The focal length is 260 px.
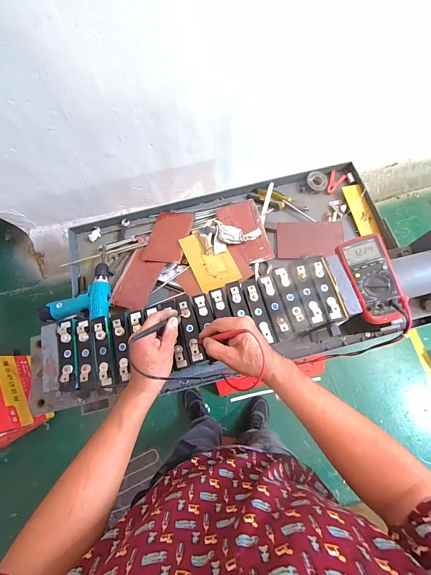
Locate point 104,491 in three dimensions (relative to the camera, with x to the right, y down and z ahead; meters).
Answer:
(-0.141, 0.261, 0.326)

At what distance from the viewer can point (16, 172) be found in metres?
1.200

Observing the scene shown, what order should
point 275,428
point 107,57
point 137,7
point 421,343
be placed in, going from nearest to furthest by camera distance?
point 137,7
point 107,57
point 275,428
point 421,343

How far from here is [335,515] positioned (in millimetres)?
247

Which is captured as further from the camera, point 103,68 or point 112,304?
point 103,68

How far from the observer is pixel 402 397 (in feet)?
4.362

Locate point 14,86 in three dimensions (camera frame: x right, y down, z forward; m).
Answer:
(-0.688, -0.688, 0.875)

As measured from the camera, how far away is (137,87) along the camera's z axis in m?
0.945

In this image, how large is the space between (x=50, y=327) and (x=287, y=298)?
0.478 metres

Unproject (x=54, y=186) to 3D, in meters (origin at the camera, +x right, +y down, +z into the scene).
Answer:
(-0.832, -0.520, 1.324)

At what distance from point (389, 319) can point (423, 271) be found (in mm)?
189

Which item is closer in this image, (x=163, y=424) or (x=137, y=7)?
(x=137, y=7)

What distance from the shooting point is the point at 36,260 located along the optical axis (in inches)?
61.69

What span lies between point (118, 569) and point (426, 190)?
87.42 inches

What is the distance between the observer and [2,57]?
80.3cm

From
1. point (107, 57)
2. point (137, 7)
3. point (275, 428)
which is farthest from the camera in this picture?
point (275, 428)

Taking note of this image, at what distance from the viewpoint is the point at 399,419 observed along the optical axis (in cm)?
129.9

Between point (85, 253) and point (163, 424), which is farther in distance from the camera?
point (163, 424)

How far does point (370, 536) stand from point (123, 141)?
1346 mm

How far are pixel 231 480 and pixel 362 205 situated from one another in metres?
0.899

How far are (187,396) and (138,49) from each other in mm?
1410

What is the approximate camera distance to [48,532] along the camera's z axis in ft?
0.927

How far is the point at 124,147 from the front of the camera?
3.745ft
